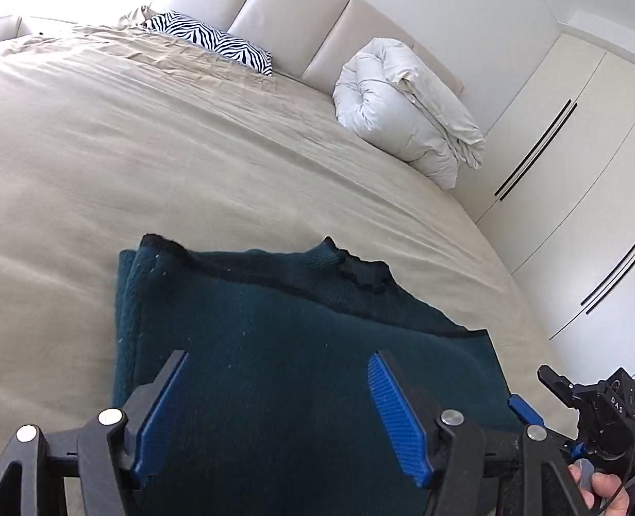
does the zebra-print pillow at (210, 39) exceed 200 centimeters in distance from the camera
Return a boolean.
false
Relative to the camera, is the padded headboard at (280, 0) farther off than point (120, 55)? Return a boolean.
true
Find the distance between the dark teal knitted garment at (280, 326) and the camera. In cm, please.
22.1 centimeters
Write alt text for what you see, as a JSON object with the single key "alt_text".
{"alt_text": "A folded dark teal garment lies on a beige bed in front of gripper jaws with blue pads, with a bundled white duvet near the headboard."}
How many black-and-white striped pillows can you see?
There is one black-and-white striped pillow.
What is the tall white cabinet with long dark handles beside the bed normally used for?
It is normally used for storing clothes and other household items.
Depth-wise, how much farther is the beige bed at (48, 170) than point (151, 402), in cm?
11.6 centimeters
